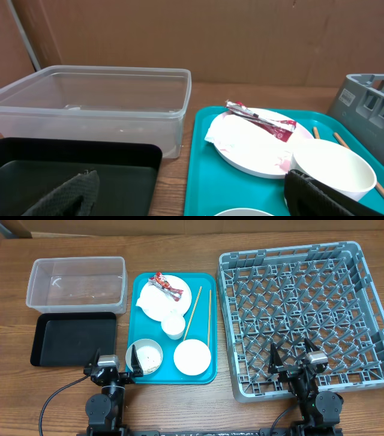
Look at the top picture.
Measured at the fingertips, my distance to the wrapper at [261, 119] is 31.7 centimeters.
